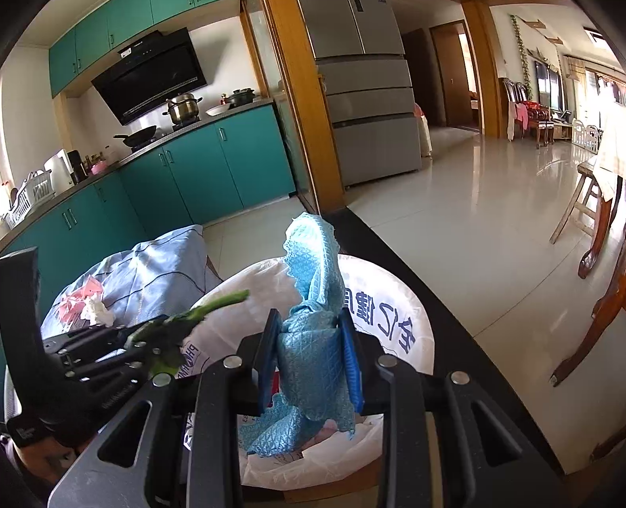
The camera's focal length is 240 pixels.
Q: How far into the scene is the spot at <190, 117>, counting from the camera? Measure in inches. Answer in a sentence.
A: The spot at <190, 117> is at a depth of 59.9 in.
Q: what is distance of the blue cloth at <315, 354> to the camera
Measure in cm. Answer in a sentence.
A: From where the picture was taken, the blue cloth at <315, 354> is about 9.8 cm away.
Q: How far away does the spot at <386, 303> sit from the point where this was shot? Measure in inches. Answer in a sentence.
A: The spot at <386, 303> has a depth from the camera of 10.3 in.
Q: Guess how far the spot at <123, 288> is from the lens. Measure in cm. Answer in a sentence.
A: The spot at <123, 288> appears at a camera distance of 35.6 cm.
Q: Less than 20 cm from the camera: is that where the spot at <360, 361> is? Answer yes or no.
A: Yes
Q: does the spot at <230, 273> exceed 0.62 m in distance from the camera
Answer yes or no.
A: Yes
